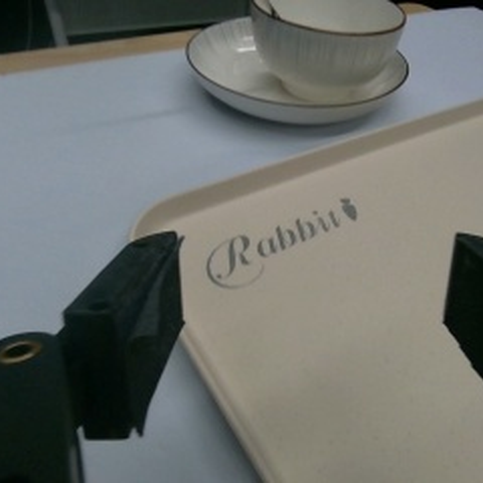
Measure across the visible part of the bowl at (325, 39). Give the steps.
Actual size ≈ 9.9 cm
Edge pixels: (258, 51), (395, 51)
Apparent size = 395 - 258 = 137 px
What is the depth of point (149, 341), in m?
0.080
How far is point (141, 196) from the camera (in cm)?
26.4
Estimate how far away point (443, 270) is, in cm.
23.5
